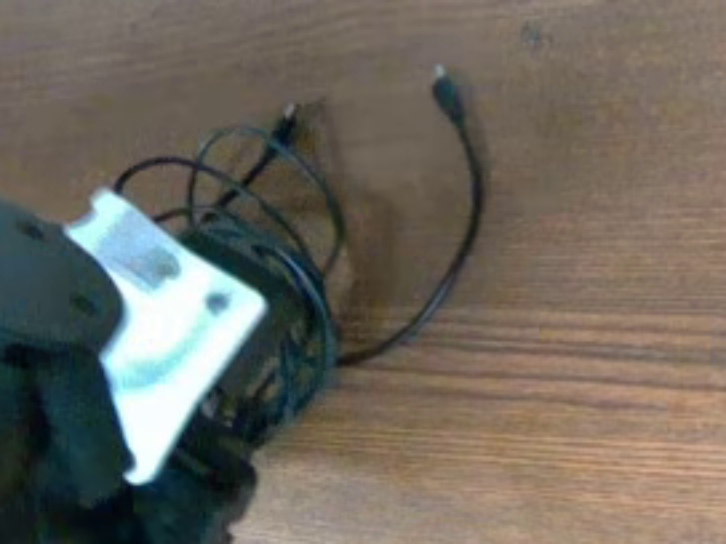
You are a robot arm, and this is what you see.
Depth-wise, pixel (369, 81) exceeds pixel (161, 273) by 153 mm.
A string stretched from pixel (553, 217) to pixel (326, 30) would measure 162 mm.
The estimated depth of pixel (326, 30) from the camera is 439 mm.
The distance from the camera to pixel (14, 300) is 183 mm.
Looking through the camera, pixel (553, 217) is about 349 mm away.
Pixel (124, 17) is at a depth of 523 mm.
Measured from the camera, pixel (460, 6) is 401 mm away.
The vector from pixel (14, 300) to pixel (124, 17) has a length of 377 mm.
